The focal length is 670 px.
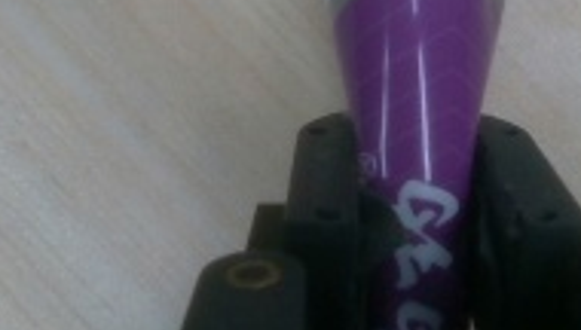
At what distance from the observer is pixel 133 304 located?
0.425ft

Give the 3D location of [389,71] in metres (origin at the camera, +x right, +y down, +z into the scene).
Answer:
(0.012, -0.011, 0.077)

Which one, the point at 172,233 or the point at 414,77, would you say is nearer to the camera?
the point at 414,77

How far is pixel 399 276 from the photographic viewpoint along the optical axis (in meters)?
0.080

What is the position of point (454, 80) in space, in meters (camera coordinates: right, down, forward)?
(0.019, -0.010, 0.077)

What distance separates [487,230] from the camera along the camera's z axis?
0.256ft

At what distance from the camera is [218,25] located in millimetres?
117

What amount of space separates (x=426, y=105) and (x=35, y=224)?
0.083 m

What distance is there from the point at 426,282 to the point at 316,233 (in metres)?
0.017

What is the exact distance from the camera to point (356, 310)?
0.256 feet

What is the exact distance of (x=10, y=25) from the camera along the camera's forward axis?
0.120m

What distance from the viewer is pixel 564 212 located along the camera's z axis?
7.1 centimetres

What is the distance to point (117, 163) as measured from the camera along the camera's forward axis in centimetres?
12.4

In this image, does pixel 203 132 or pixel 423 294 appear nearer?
pixel 423 294

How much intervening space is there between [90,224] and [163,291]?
0.018 meters

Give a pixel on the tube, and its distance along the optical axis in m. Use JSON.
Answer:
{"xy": [417, 105], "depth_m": 0.077}
